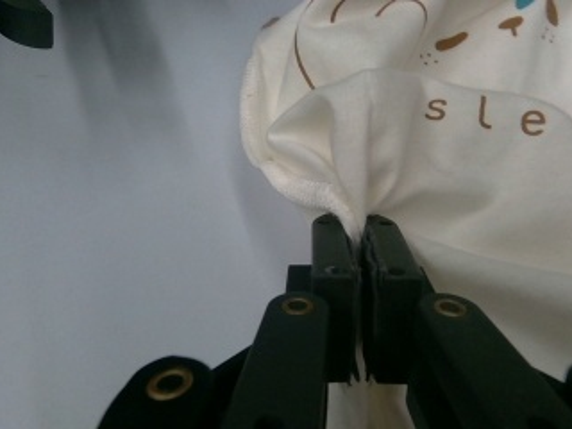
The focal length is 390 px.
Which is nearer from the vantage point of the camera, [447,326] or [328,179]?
[447,326]

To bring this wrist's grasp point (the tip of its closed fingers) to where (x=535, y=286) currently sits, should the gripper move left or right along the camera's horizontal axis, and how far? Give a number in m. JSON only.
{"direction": "right", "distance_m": 0.045}

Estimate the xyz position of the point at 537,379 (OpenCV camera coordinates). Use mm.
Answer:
(34, 22, 50)

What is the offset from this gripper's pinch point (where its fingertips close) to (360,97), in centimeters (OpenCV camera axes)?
(0.5, -4.1, 0.0)

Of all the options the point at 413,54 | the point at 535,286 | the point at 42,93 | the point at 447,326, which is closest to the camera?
the point at 447,326

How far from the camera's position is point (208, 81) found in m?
0.173

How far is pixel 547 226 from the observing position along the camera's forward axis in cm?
9.9

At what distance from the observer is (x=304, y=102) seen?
0.390 ft

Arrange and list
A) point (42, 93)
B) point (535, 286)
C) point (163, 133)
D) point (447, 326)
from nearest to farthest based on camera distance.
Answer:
point (447, 326)
point (535, 286)
point (163, 133)
point (42, 93)

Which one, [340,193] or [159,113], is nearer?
[340,193]

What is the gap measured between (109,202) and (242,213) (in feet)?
0.179

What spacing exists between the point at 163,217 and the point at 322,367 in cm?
10.9

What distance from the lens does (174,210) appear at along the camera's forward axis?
150mm

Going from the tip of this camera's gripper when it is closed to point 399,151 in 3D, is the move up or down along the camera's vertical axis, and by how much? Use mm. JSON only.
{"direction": "up", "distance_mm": 25}

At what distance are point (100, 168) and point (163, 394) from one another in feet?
0.435

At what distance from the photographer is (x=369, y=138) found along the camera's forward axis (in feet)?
0.365

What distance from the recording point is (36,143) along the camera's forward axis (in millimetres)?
177

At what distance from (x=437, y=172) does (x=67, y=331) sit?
0.134m

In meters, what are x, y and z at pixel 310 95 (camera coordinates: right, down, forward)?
(0.008, -0.036, 0.119)

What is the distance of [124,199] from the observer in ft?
0.512

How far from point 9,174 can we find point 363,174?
15.4 cm

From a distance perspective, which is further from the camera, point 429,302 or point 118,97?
point 118,97

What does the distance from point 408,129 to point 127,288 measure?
109mm

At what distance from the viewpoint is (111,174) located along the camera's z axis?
16.2 centimetres

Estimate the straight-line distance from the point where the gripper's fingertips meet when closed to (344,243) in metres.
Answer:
0.025

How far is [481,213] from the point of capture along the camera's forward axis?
10.7cm

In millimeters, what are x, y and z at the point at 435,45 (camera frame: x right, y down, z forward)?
(59, -67, 149)
